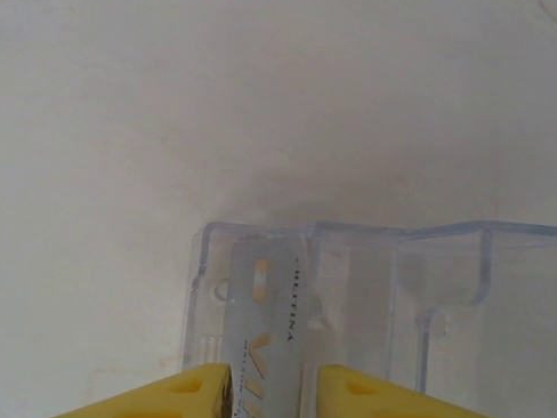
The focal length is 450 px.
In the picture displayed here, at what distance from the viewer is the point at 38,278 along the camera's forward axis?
0.447 ft

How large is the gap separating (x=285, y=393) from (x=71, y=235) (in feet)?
0.286

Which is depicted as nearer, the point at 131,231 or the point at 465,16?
the point at 131,231

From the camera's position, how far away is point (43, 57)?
0.146m

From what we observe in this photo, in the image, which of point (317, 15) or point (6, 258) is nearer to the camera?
point (6, 258)

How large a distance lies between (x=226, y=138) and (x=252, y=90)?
1.9cm

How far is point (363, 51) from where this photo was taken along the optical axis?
0.158 meters

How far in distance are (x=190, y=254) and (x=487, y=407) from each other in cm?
10.8

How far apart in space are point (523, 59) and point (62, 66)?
6.30 inches

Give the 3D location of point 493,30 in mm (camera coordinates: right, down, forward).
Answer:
(77, -64, 164)

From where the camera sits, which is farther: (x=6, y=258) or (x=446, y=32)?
(x=446, y=32)

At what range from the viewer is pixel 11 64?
0.145 meters

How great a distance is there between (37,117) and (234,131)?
6.4 cm

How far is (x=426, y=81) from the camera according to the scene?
6.24 inches

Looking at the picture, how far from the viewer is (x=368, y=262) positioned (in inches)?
5.76

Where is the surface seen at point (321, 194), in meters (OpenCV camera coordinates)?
(0.014, -0.005, 0.149)

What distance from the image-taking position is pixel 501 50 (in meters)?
0.163

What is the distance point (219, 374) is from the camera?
0.272 feet

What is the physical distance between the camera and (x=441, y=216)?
0.499ft

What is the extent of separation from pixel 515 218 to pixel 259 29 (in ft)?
0.357

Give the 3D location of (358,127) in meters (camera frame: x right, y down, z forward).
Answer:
(0.027, -0.028, 0.154)
